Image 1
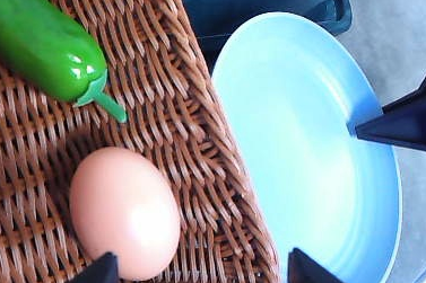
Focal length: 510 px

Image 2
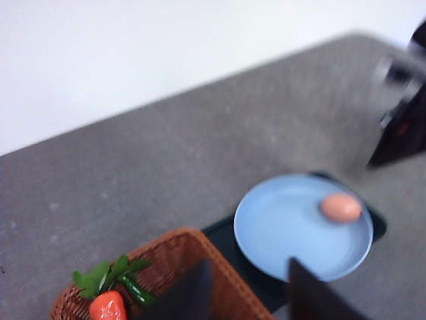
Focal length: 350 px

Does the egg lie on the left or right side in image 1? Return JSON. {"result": "left"}
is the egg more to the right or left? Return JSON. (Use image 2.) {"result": "right"}
